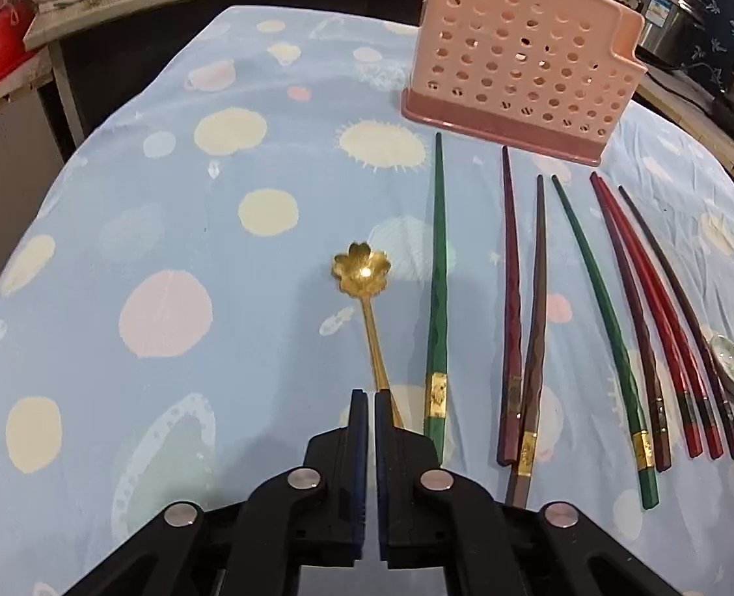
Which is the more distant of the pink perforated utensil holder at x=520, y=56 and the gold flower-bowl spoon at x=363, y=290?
pink perforated utensil holder

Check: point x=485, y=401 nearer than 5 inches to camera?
no

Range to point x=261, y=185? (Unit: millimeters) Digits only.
228

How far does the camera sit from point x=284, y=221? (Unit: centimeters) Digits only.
21.4

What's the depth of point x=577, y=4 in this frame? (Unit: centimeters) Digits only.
19.3

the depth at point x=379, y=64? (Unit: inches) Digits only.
13.8

